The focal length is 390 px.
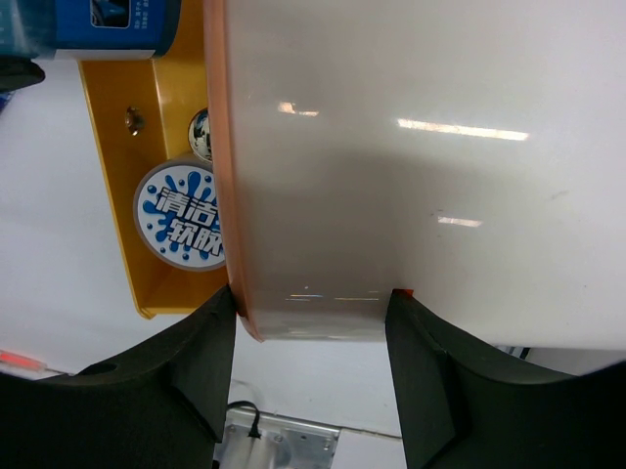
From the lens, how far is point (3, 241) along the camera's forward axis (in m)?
0.415

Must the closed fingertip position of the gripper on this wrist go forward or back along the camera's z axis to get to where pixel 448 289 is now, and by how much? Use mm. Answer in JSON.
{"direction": "back", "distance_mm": 18}

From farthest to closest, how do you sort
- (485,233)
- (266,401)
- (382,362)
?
(266,401) > (382,362) > (485,233)

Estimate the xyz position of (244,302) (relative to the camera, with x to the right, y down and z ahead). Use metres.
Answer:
(-0.026, 0.022, 0.132)

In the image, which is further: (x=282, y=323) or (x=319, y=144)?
(x=282, y=323)

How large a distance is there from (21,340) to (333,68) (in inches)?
21.44

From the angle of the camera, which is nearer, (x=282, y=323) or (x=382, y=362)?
(x=282, y=323)

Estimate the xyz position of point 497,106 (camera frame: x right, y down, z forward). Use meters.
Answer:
(0.048, -0.036, 0.104)

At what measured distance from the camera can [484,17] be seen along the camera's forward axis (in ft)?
0.314

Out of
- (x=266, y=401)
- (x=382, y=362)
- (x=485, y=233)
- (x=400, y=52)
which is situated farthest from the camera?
(x=266, y=401)

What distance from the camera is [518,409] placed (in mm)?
53

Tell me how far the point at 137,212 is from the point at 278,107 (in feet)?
0.450

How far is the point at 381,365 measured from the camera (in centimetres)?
44.2

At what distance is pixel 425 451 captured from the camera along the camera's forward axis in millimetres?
95

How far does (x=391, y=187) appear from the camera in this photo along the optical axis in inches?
4.43

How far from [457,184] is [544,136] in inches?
1.06

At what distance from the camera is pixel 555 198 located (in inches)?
4.55

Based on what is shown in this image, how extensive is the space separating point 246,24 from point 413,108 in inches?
1.89

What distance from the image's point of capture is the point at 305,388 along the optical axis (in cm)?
46.2

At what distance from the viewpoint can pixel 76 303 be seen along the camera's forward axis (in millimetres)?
438

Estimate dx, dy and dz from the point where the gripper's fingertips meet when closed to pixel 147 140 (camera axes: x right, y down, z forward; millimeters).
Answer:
(-102, -81, 82)

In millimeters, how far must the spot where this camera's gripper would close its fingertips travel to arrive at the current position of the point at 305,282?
22

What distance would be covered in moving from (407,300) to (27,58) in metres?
0.155

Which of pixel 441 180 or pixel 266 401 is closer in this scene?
pixel 441 180

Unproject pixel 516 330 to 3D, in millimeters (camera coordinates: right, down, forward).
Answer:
(72, 34, 140)

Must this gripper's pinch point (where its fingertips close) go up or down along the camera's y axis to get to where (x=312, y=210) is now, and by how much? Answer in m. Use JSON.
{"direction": "up", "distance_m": 0.030}

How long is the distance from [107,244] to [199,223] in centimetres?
25.7
